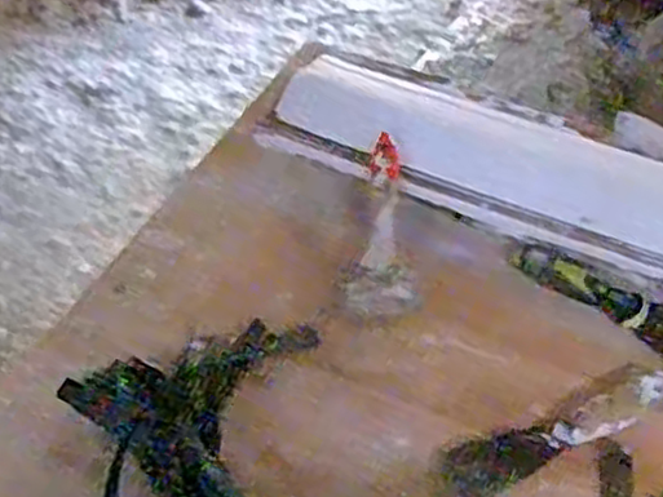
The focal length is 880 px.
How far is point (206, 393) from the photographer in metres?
0.644

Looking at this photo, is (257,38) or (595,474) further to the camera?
(257,38)

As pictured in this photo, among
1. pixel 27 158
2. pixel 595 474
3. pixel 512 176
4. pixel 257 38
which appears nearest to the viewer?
pixel 595 474

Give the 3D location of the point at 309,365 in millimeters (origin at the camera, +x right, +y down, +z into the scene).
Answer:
(-14, 86, 651)

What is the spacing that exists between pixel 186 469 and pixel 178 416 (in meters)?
0.039

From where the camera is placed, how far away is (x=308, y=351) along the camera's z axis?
656mm

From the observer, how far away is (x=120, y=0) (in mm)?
2267

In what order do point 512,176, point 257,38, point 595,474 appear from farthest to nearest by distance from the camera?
point 257,38 → point 512,176 → point 595,474

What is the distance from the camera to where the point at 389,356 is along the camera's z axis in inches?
25.54

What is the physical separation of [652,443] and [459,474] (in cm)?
13.6

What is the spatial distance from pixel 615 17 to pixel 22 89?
1.354m

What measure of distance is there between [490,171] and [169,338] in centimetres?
29.0

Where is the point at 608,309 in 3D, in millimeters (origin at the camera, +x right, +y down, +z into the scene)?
(213, 47, 659)

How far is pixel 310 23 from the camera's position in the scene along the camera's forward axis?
2264 millimetres

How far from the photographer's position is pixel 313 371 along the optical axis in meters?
0.648

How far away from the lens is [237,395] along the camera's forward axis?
64.2 cm

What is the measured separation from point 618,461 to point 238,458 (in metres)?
0.263

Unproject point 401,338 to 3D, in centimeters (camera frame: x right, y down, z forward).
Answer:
(5.3, 6.7, 65.4)

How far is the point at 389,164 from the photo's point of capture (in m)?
0.711

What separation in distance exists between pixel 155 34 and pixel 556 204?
173.3 centimetres

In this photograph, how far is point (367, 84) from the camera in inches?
30.12

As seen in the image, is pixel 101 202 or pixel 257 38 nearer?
pixel 101 202
